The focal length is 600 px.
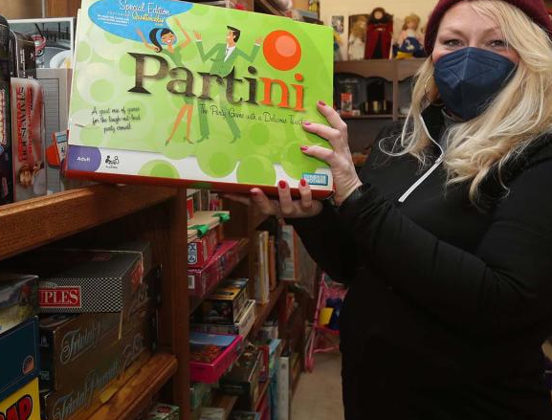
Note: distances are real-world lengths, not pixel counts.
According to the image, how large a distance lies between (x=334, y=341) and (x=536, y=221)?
148 inches

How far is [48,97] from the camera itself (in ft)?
3.23

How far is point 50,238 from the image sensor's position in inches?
32.9

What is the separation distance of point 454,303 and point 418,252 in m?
0.11

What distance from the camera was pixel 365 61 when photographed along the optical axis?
17.4ft

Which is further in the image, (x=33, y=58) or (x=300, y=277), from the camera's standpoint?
(x=300, y=277)

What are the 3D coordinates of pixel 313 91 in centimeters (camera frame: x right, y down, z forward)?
(6, -20, 102)

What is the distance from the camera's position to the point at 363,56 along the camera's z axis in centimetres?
550

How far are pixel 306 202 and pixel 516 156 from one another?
42 cm

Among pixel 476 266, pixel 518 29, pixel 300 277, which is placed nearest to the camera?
pixel 476 266

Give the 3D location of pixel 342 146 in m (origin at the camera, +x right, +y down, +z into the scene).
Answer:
(0.11, -0.11, 1.05)

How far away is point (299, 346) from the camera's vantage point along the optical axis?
4.27 metres

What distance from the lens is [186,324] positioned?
56.3 inches

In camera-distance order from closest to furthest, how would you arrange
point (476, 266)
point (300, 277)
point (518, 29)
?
point (476, 266) < point (518, 29) < point (300, 277)

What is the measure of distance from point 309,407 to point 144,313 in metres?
2.66

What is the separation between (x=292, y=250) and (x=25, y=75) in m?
2.58

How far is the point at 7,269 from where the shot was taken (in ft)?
3.58

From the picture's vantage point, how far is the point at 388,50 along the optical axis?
5430 mm

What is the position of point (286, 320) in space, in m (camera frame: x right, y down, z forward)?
(0.06, 0.66, 3.59)

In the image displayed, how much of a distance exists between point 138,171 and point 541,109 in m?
0.79

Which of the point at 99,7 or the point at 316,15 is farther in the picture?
the point at 316,15

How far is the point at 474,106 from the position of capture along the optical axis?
1323 mm

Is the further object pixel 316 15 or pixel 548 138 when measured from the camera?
pixel 316 15
